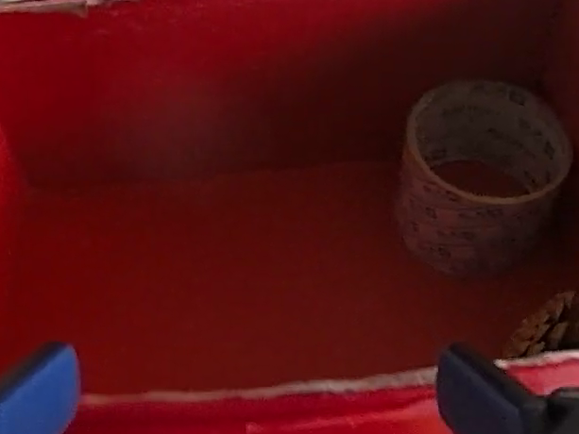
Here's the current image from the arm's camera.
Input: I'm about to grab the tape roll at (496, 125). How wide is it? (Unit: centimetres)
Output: That'd be about 7.3 centimetres.
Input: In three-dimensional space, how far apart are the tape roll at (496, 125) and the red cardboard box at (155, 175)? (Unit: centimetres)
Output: It comes to 18.9 centimetres.
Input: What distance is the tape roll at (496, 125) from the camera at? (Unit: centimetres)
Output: Looks like 36.1 centimetres.
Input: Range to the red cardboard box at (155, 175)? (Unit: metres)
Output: 0.393 metres.
